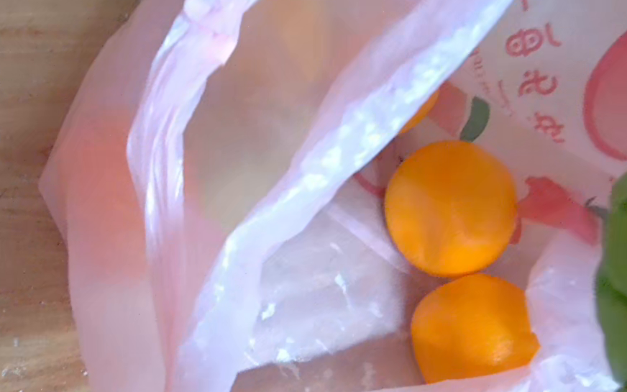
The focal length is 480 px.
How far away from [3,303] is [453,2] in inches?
8.73

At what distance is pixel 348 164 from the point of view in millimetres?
130

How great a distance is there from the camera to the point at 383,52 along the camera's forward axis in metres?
0.134

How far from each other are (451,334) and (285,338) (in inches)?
3.64

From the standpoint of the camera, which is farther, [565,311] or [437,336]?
[437,336]

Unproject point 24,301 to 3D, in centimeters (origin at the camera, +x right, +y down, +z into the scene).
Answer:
(-14.4, 4.9, 21.8)

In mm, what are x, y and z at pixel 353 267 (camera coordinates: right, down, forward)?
(24, 44, 314)

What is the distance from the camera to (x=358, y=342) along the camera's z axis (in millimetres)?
300

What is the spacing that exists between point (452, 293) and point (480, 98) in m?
0.102

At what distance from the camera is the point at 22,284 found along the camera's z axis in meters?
0.220

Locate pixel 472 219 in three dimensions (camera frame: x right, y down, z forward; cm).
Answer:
(8.6, 1.5, 29.2)

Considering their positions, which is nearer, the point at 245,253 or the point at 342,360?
the point at 245,253

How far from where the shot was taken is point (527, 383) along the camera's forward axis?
0.242 meters

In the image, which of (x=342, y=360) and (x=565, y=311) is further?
(x=342, y=360)

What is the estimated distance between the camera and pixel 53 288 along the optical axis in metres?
0.226

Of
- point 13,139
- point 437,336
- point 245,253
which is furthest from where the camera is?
point 437,336

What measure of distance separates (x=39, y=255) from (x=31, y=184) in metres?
0.037

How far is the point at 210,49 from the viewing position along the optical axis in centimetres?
14.5

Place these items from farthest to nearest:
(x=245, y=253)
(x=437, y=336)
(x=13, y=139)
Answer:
(x=437, y=336), (x=13, y=139), (x=245, y=253)

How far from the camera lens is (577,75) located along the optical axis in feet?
0.840

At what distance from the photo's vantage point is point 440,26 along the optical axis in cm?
13.1

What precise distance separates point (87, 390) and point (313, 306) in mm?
137

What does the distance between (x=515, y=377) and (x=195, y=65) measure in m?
0.204
